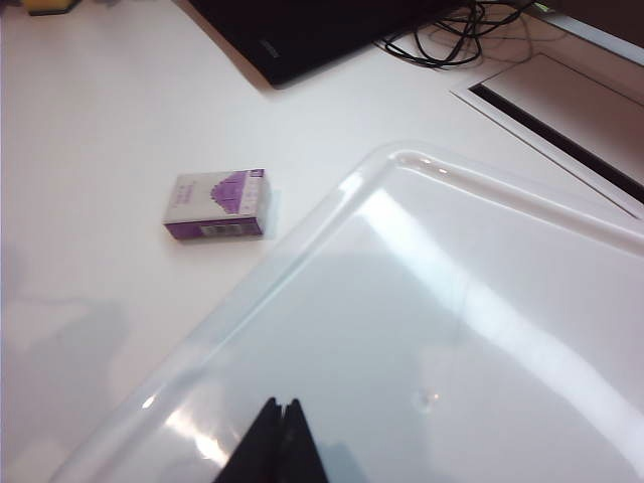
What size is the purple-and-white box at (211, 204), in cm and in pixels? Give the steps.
True span ≈ 7.8 cm
Edge pixels: (168, 207), (268, 201)
Apparent span = √((268 − 168)² + (207 − 201)²) = 100 px
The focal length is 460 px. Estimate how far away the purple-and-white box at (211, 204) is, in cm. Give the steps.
Depth = focal length × true span ÷ apparent span = 460 × 7.8 ÷ 100 = 35.9 cm
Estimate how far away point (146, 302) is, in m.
0.341
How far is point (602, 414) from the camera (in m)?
0.247
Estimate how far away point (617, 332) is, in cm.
27.9
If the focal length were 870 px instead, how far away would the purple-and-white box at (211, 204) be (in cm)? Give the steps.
Depth = focal length × true span ÷ apparent span = 870 × 7.8 ÷ 100 = 67.9 cm
